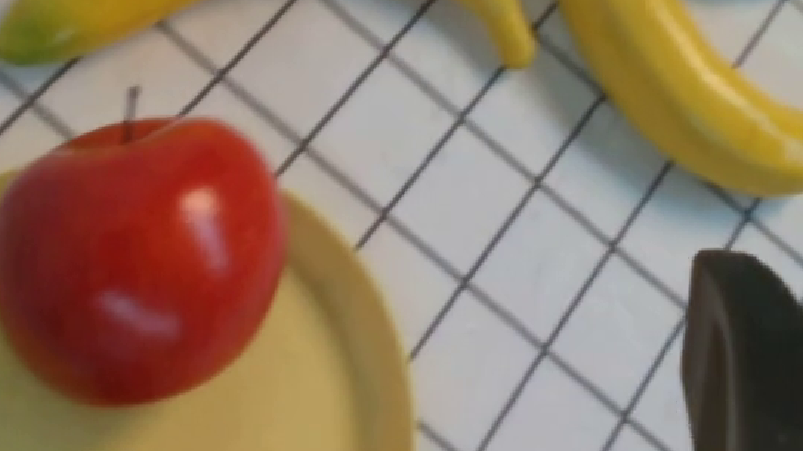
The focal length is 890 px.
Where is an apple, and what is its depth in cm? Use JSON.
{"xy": [136, 246], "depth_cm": 23.3}
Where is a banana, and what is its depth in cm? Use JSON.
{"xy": [751, 145], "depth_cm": 34.1}
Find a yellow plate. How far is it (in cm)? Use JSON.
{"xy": [314, 398], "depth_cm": 30.7}
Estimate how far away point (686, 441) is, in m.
0.342
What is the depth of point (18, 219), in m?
0.235
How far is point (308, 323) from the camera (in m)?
0.312
